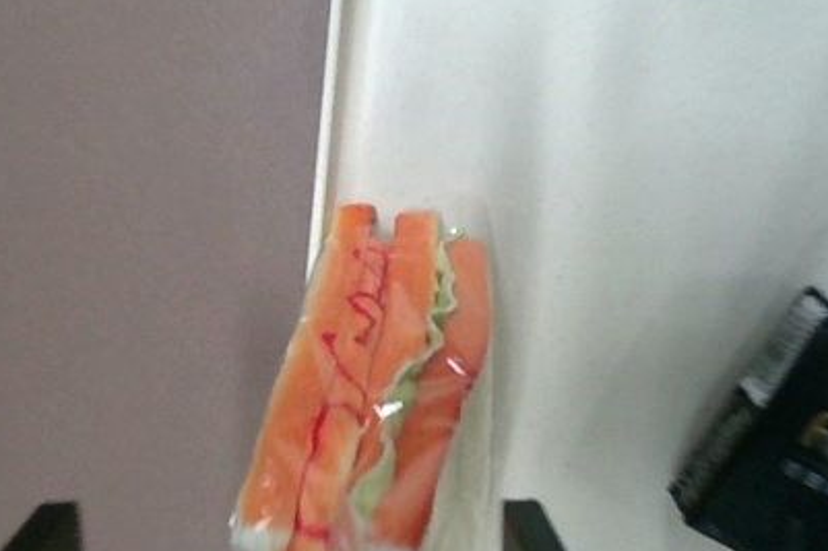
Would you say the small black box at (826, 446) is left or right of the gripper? Right, judging by the image.
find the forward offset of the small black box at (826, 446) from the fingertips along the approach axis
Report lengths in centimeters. That'd be 4.7 cm.
